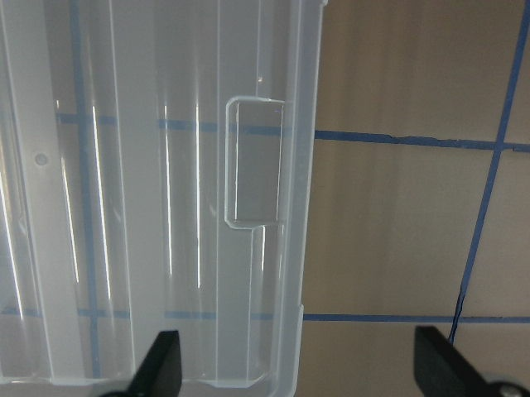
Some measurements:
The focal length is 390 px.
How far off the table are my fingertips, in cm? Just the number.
29
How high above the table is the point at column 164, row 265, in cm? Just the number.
0
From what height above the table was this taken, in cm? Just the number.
43
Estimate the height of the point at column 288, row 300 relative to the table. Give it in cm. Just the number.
18
